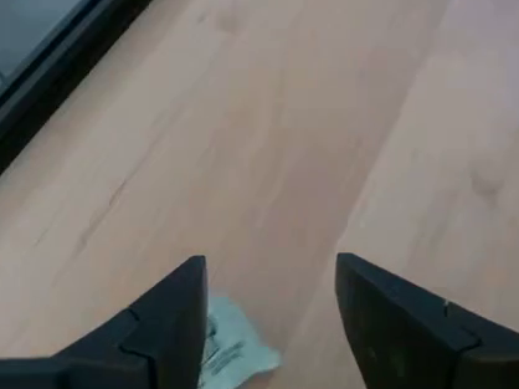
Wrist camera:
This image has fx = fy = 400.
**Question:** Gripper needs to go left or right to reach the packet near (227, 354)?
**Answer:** left

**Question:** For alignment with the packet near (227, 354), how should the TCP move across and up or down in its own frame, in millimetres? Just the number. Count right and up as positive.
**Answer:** [-11, -39]

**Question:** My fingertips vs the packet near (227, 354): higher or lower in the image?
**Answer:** higher

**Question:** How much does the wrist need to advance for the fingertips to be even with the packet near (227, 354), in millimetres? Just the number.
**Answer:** 11

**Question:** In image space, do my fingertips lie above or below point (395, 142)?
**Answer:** below

